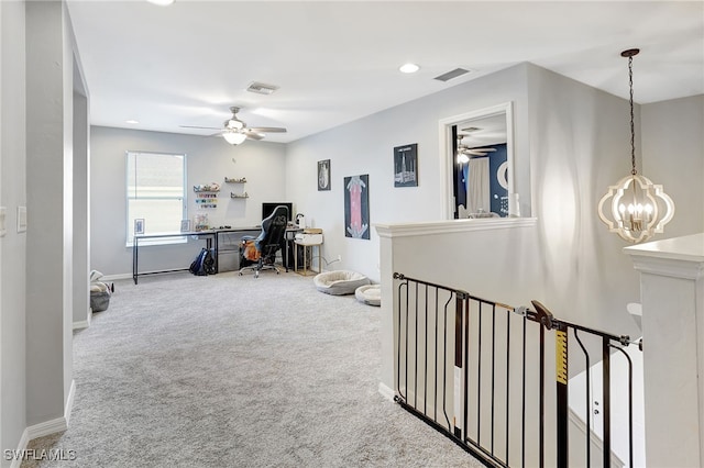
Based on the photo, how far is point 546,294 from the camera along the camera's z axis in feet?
11.9

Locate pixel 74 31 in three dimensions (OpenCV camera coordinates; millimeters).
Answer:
(-2063, -1507, 2783)

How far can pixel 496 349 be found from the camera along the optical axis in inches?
124

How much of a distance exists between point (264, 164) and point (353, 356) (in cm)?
549

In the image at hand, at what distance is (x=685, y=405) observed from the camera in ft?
3.53

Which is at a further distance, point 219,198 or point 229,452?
point 219,198

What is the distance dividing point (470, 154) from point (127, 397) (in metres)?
7.28

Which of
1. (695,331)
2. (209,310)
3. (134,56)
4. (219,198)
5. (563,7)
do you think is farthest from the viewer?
(219,198)

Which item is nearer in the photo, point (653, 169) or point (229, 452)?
point (229, 452)

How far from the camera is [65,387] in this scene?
6.91 ft

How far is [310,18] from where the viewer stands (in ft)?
8.60

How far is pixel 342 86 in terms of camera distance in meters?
4.13

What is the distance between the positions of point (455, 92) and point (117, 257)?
5836 millimetres

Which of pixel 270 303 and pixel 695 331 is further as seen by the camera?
pixel 270 303

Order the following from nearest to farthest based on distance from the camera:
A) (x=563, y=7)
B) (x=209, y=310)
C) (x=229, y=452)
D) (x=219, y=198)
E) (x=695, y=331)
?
(x=695, y=331)
(x=229, y=452)
(x=563, y=7)
(x=209, y=310)
(x=219, y=198)

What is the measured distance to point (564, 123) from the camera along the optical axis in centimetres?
379

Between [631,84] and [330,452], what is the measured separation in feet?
15.0

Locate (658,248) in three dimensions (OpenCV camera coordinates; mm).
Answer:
(935, 45, 1144)

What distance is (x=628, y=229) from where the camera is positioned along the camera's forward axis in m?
3.51

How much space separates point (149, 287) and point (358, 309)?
332 centimetres

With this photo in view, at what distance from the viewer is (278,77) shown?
385cm

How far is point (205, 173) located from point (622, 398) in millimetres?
7064

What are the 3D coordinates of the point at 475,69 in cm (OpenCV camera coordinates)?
(120, -160, 363)
